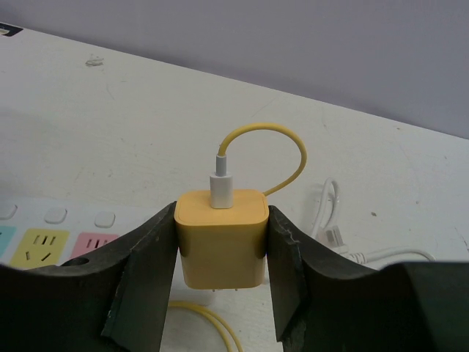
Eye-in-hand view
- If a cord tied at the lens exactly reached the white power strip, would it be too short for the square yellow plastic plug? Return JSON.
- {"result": "no"}
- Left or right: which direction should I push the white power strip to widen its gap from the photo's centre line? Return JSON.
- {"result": "left"}
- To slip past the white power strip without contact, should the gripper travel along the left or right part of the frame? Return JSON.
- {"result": "right"}
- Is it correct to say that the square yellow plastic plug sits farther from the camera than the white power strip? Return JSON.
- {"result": "no"}
